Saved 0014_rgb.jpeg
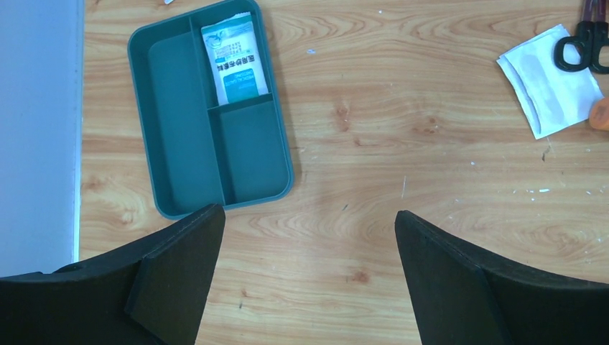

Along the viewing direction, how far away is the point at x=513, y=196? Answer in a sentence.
The distance from the camera to the point at x=513, y=196 is 30.2 centimetres.
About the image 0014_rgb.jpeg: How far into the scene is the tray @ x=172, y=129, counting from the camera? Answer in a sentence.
As far as I can tell, the tray @ x=172, y=129 is 35.9 centimetres from the camera.
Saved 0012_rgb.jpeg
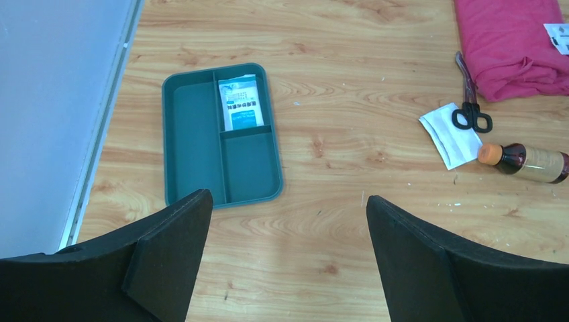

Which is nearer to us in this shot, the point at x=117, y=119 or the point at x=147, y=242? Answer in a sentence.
Comparing the point at x=117, y=119 with the point at x=147, y=242, the nearer to the camera is the point at x=147, y=242.
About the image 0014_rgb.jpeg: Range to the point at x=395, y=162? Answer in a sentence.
The range from the camera to the point at x=395, y=162 is 32.0 centimetres.
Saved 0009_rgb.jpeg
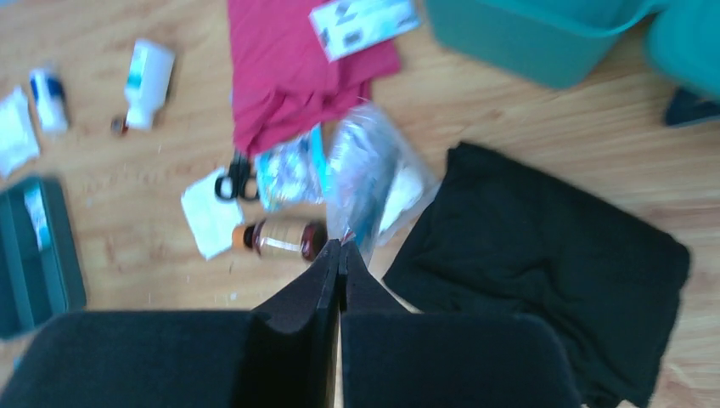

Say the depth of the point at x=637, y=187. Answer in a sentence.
In this image, the depth of the point at x=637, y=187 is roughly 31.2 centimetres.
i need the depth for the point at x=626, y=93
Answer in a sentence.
The distance from the camera to the point at x=626, y=93 is 31.7 centimetres.
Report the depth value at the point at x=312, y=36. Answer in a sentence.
The image puts the point at x=312, y=36 at a depth of 38.5 centimetres.
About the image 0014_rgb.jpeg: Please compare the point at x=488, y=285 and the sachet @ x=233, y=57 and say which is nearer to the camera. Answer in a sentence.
Looking at the point at x=488, y=285 and the sachet @ x=233, y=57, what sits nearer the lens is the point at x=488, y=285.
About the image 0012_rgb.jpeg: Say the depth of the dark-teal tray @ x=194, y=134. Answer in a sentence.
Measured from the camera, the dark-teal tray @ x=194, y=134 is 43.5 centimetres away.
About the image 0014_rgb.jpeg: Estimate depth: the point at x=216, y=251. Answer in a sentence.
The camera is separated from the point at x=216, y=251 by 14.0 centimetres.
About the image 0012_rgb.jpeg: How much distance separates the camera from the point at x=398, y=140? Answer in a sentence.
The z-distance from the camera to the point at x=398, y=140 is 43.0 centimetres.
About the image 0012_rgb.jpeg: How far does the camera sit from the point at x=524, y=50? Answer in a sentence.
The range from the camera to the point at x=524, y=50 is 44.3 centimetres.
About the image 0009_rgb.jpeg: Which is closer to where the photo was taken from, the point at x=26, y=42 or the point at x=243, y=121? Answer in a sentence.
Of the point at x=26, y=42 and the point at x=243, y=121, the one in front from the camera's view is the point at x=243, y=121.
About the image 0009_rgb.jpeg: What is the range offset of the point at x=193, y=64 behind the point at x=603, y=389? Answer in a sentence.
The front-to-back separation from the point at x=603, y=389 back to the point at x=193, y=64 is 18.9 centimetres.
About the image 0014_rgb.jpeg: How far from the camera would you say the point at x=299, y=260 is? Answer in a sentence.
The camera sees the point at x=299, y=260 at a depth of 33.6 centimetres.
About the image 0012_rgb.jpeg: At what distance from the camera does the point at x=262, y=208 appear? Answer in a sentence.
In camera coordinates, the point at x=262, y=208 has a depth of 40.0 centimetres.
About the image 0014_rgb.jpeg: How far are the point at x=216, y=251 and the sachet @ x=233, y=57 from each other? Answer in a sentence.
The estimated distance from the sachet @ x=233, y=57 to the point at x=216, y=251 is 26.5 centimetres.
